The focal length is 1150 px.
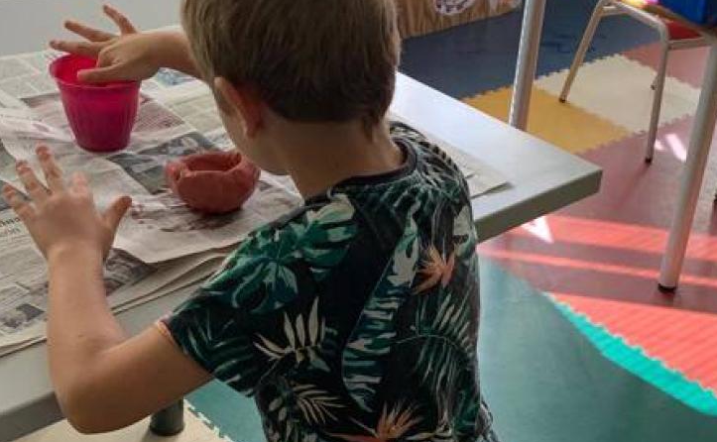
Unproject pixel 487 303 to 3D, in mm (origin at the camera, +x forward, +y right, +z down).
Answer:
(2479, 277, 178)

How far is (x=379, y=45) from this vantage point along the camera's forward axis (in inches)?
35.5

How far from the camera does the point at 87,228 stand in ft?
3.33

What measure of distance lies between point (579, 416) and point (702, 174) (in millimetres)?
605

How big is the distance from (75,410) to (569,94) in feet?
8.91

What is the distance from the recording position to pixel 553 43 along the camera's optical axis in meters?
3.77

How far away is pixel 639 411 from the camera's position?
7.18ft

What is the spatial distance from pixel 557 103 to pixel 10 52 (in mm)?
2154

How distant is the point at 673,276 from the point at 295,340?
1794 millimetres

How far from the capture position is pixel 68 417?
0.89 meters

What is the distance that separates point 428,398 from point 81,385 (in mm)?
289

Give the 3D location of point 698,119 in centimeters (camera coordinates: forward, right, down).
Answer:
(233, 69, -21)

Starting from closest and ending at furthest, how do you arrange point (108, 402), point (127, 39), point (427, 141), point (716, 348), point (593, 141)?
point (108, 402) < point (427, 141) < point (127, 39) < point (716, 348) < point (593, 141)

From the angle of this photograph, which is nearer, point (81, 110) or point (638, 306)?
point (81, 110)

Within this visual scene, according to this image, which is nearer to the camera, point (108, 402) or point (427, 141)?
point (108, 402)

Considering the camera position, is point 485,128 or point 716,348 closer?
point 485,128

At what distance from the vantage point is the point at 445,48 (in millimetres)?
3674

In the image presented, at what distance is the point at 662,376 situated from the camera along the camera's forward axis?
2.29 meters

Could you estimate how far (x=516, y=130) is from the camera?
137 centimetres

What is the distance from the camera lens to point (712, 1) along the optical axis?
2.17 meters

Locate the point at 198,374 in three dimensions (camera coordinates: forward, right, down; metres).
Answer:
(0.89, -0.12, 0.12)

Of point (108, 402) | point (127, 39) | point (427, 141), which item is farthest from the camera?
point (127, 39)

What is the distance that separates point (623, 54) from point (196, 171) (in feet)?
9.32
